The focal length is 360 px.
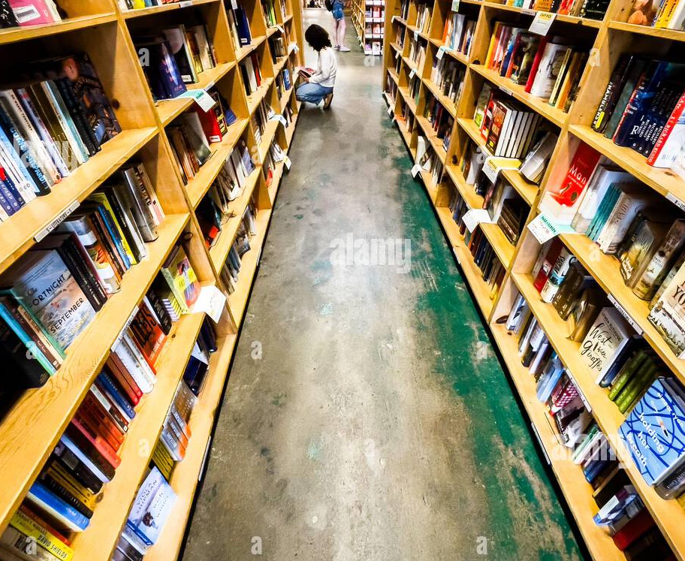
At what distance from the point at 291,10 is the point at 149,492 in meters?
5.49

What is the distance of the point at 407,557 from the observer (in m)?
1.25

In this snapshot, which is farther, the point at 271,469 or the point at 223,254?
the point at 223,254

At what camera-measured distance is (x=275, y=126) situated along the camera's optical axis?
3.28 m

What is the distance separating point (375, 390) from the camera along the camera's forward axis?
179cm

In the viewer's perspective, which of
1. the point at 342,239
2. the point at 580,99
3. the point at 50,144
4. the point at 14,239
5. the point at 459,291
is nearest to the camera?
the point at 14,239

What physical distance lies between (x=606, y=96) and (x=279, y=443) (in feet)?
5.98

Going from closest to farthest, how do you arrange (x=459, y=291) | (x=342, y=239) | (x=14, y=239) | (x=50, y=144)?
(x=14, y=239), (x=50, y=144), (x=459, y=291), (x=342, y=239)

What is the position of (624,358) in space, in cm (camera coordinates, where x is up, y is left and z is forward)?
(-26, -94, 113)

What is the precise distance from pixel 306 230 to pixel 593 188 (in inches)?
83.9

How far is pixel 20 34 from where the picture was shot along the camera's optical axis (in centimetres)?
79

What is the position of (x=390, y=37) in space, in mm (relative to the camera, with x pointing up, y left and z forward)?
(3620, -749, 5487)

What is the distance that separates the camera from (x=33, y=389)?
901mm

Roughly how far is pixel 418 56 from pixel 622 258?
140 inches

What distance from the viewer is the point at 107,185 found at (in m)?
1.19

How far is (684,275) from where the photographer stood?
0.87 metres

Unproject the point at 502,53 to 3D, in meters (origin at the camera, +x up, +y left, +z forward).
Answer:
(1.23, -0.88, 1.94)

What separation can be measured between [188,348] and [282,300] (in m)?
0.96

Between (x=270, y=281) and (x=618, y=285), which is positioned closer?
(x=618, y=285)

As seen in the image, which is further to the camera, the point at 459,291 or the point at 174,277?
the point at 459,291

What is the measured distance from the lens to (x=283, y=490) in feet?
4.77

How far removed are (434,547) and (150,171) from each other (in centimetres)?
171

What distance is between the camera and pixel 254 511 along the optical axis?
4.60 feet
